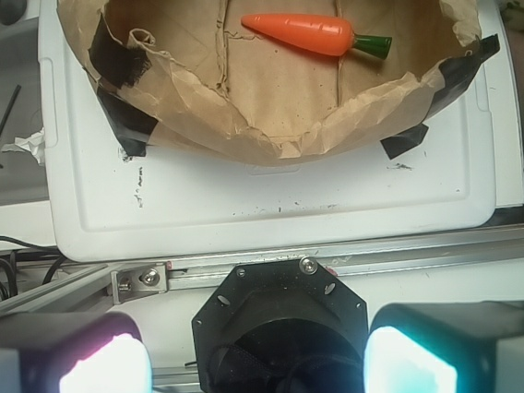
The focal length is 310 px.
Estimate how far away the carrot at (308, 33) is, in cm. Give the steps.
Actual size ≈ 12.2 cm
Edges: (247, 27), (390, 42)
Size in pixels = √((390 − 247)² + (42 − 27)²) = 144 px
Distance from the camera = focal length × actual size / size in pixels = 310 × 12.2 / 144 = 26.3 cm
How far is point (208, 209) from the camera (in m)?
0.277
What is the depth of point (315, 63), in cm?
26.3
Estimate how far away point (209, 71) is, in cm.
26.0
